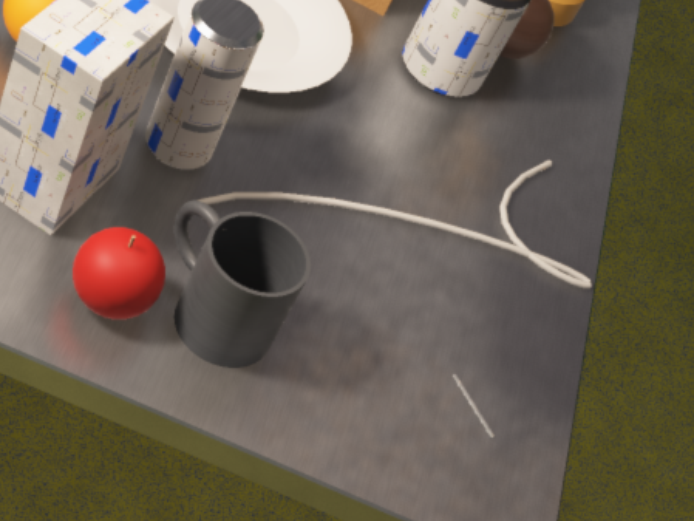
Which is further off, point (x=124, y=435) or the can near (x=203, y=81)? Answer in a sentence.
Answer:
Of point (x=124, y=435) and the can near (x=203, y=81), the one sitting further away is point (x=124, y=435).
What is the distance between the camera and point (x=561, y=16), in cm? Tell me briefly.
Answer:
In camera coordinates, point (x=561, y=16) has a depth of 142.2 centimeters.
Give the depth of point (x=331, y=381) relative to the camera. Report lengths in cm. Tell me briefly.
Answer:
The range from the camera to point (x=331, y=381) is 107.4 centimeters.
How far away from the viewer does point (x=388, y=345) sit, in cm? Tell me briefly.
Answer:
Measured from the camera, point (x=388, y=345) is 111.4 centimeters away.
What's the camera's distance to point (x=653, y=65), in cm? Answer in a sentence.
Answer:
Seen from the camera, point (x=653, y=65) lies at a depth of 280.6 centimeters.
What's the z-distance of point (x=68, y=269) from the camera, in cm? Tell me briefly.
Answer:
The camera depth at point (x=68, y=269) is 105.3 centimeters.
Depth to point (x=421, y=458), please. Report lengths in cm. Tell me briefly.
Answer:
Measured from the camera, point (x=421, y=458) is 105.9 centimeters away.
